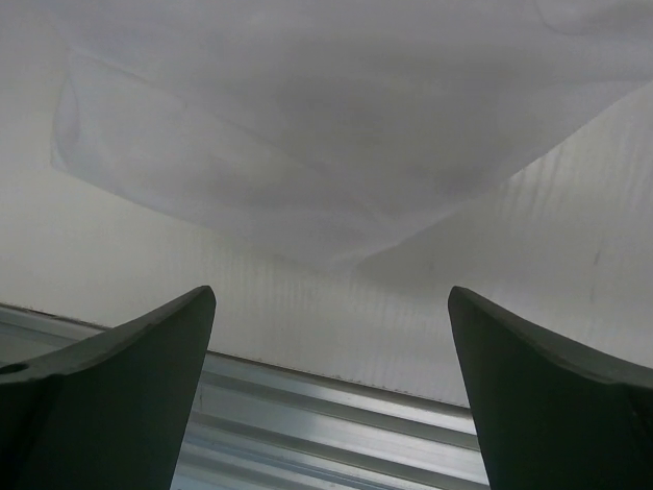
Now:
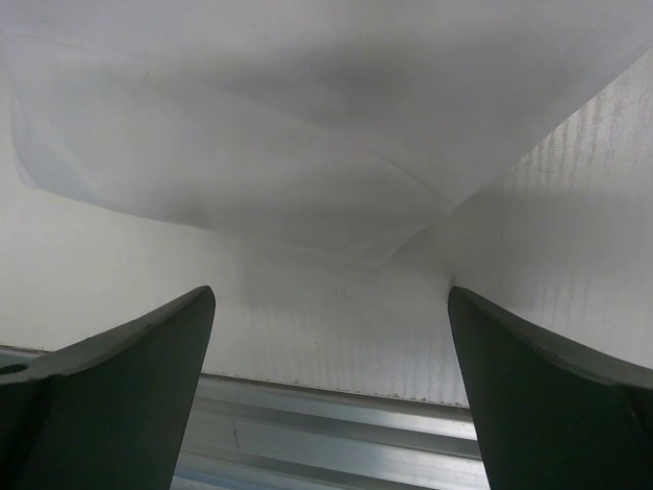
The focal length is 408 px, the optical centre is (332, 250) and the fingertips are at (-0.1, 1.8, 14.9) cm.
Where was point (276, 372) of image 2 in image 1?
[242, 349]
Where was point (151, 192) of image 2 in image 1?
[169, 194]
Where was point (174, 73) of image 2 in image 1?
[206, 105]
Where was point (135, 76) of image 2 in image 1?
[175, 102]
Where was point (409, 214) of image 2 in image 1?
[367, 241]
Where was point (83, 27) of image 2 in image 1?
[140, 58]
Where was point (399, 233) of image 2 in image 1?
[357, 253]
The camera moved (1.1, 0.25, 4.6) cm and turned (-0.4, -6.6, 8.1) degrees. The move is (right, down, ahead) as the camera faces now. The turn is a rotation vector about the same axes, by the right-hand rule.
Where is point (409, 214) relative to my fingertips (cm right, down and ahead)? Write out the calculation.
Match in image 1: (367, 241)
Lens distortion: small, but the point shifts too little to triangulate reliably
Depth ~ 14.5 cm
Right of the camera = (x - centre x) * depth / focal length = (409 - 332) * 14.5 / 408 = 2.7 cm
Down from the camera = (y - centre y) * depth / focal length = (214 - 250) * 14.5 / 408 = -1.3 cm
From the fingertips = (right, down, depth) - fingertips = (2.7, -1.3, 14.5) - (-0.1, 1.8, 14.9) = (2.8, -3.1, -0.4) cm
Is that point where the fingertips would close? no
